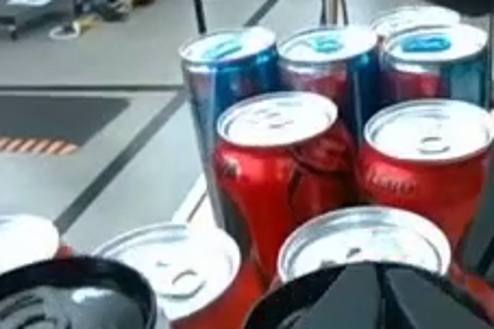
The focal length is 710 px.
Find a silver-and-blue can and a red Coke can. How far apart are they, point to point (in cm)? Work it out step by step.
Silver-and-blue can: at (327, 55), depth: about 35.2 cm
Red Coke can: at (283, 149), depth: about 29.5 cm
Offset in the image plane: about 5.2 cm
Depth offset = 35.2 - 29.5 = 5.7 cm
Distance = sqrt(offset in the image plane^2 + depth offset^2) = sqrt(5.2^2 + 5.7^2) = 7.7 cm
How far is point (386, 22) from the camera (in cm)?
42.6
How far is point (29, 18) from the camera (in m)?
3.929
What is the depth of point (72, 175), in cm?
249.7
